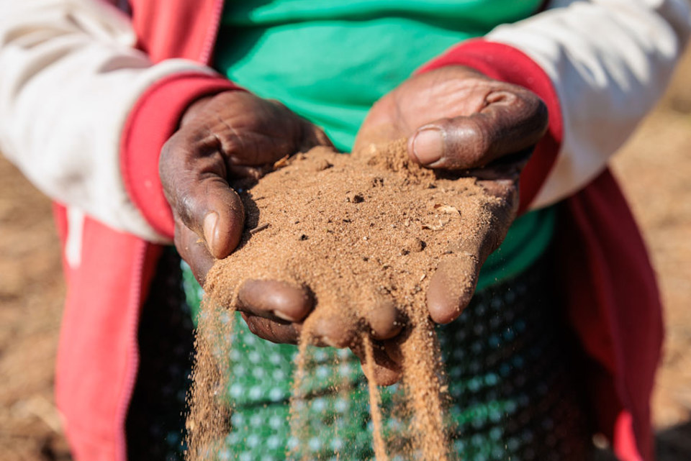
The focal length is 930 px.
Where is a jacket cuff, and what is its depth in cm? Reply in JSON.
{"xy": [520, 76], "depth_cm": 53.3}
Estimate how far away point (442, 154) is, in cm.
49.1
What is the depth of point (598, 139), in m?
0.572
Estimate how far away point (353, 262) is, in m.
0.460
